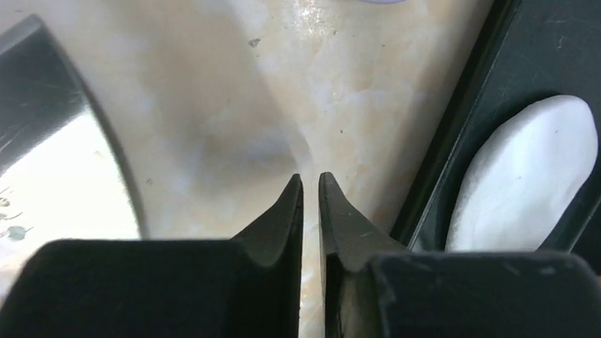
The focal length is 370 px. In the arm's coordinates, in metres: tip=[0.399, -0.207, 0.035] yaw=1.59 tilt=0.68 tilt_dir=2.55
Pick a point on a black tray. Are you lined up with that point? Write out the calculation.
Black tray: pixel (574, 37)
Spot straight below the gripper: (300, 169)
Gap right in the picture ≈ 0.167 m
Gap up in the picture ≈ 0.051 m
Picture right, in the arm's axes = (cos(yaw), sin(yaw)) = (cos(1.59), sin(1.59)) = (-0.019, 1.000)
Picture up, in the arm's axes = (-sin(yaw), cos(yaw)) = (-1.000, -0.019)
Move = gap right × picture right + gap up × picture up = 0.167 × (-0.019, 1.000) + 0.051 × (-1.000, -0.019) = (-0.054, 0.166) m
New position = tip + move = (0.399, -0.207) + (-0.054, 0.166) = (0.345, -0.041) m
Distance to move = √((-0.054)² + 0.166²) = 0.175 m
Lined up (within 0.02 m)? 0.175 ≥ 0.02, so no
